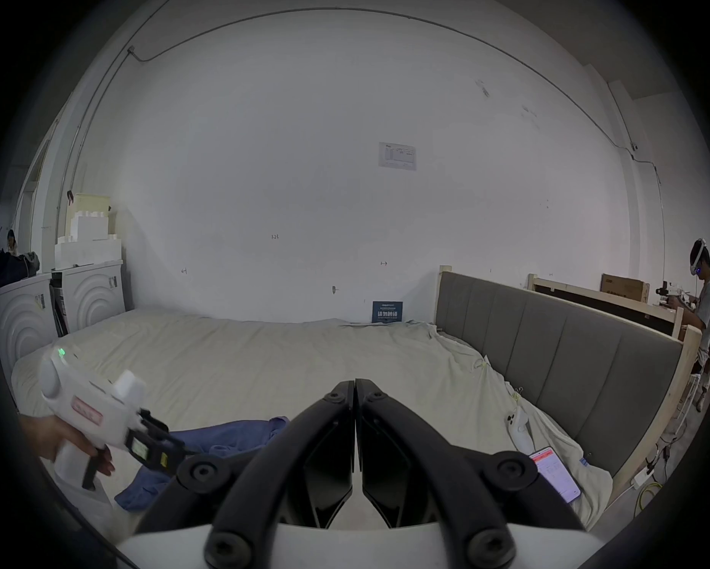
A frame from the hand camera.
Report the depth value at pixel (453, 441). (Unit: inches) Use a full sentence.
Pixel (453, 441) is at a depth of 14 inches.
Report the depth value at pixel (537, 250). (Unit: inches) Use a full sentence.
Pixel (537, 250) is at a depth of 50 inches.
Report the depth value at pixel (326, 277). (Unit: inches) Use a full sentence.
Pixel (326, 277) is at a depth of 47 inches.
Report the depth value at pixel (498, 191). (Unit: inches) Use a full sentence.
Pixel (498, 191) is at a depth of 47 inches.
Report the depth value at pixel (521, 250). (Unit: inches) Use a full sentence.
Pixel (521, 250) is at a depth of 50 inches.
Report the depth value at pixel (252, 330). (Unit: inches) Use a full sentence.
Pixel (252, 330) is at a depth of 38 inches.
